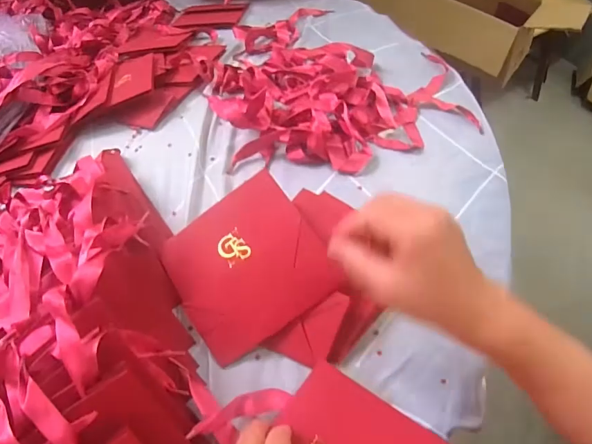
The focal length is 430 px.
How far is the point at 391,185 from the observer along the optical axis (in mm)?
502

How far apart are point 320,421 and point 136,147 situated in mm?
435

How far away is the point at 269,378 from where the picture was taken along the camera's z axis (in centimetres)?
35.8

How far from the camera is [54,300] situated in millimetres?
251

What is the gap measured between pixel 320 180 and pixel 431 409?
0.943 ft

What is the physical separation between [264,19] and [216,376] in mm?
722

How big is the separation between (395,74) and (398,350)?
46.5 centimetres

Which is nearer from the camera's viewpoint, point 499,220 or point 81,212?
point 81,212

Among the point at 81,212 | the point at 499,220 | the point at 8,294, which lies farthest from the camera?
the point at 499,220

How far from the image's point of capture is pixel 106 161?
0.48m

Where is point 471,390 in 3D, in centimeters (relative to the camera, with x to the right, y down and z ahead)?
(16.4, 15.1, 34.8)

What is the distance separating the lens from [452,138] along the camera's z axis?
0.56m

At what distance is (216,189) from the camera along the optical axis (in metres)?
0.50

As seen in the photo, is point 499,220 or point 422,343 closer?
point 422,343

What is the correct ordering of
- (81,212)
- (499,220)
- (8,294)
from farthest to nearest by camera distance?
1. (499,220)
2. (81,212)
3. (8,294)

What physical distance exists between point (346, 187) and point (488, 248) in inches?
7.05

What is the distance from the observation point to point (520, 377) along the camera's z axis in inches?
10.31

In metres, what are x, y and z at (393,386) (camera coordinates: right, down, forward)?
(0.087, 0.145, 0.352)

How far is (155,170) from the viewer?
0.53 meters

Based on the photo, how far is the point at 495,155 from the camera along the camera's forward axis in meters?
0.54

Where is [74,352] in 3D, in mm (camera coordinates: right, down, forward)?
(-144, 80, 240)

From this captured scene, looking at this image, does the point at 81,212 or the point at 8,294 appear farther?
the point at 81,212

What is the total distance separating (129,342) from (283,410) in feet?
0.45
